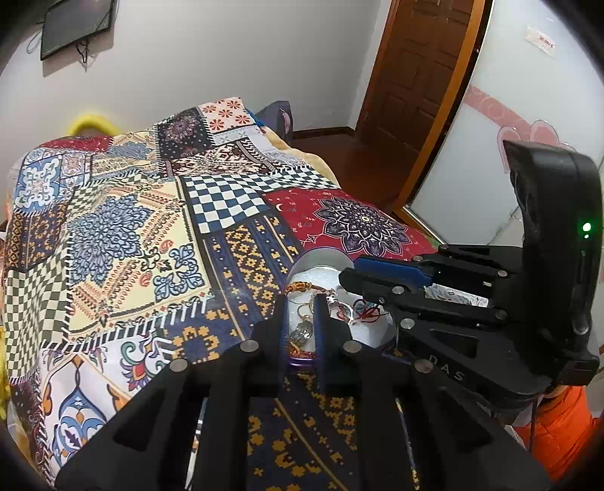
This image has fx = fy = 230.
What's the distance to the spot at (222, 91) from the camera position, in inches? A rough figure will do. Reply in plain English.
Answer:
From where the picture was taken, the spot at (222, 91) is about 42 inches away.
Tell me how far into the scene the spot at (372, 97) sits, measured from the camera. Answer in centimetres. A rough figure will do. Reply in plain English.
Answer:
The spot at (372, 97) appears at a camera distance of 164 centimetres.
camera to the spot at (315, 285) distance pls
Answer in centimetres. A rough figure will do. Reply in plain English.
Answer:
From the lens, the spot at (315, 285) is about 19 centimetres away.
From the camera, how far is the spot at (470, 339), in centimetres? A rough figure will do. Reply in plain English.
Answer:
The spot at (470, 339) has a depth from the camera of 7 centimetres.
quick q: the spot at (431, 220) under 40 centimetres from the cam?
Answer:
no
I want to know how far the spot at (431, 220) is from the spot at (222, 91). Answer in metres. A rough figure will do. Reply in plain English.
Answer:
The direct distance between the spot at (431, 220) and the spot at (222, 91) works out to 1.38 metres.
